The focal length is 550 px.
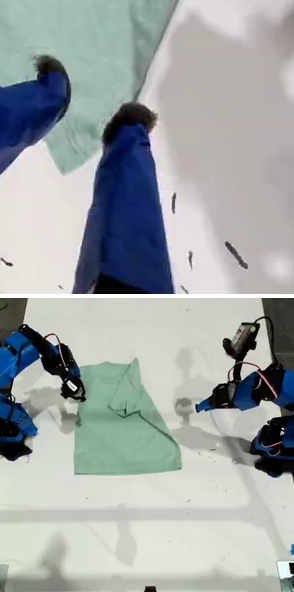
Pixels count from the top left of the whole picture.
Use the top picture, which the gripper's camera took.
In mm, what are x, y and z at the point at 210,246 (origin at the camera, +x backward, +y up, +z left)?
(-307, -55, -35)

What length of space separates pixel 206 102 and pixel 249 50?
3.5cm

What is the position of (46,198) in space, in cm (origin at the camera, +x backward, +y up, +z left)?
(-35.6, -3.4, 6.6)

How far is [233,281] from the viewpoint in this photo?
0.997 ft

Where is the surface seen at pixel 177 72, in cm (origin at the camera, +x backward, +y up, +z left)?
(-30.2, 4.1, -1.7)

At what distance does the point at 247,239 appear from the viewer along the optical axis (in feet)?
0.975

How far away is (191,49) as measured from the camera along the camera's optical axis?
0.974 feet

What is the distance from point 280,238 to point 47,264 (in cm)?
15.5

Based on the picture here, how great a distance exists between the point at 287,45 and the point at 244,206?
8.5 centimetres

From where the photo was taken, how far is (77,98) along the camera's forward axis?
0.333 m

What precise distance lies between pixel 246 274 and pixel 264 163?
2.44 inches

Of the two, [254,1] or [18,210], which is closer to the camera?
[254,1]

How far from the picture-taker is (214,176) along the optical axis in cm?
30.1

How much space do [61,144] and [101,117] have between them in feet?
0.118

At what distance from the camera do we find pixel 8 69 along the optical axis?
1.162 ft

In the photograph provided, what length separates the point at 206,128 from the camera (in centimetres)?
29.9

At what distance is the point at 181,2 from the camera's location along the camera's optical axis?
0.970 ft

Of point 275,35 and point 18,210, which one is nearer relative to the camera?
point 275,35

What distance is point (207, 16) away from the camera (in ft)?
0.952

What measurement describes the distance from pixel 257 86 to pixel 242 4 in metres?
0.042
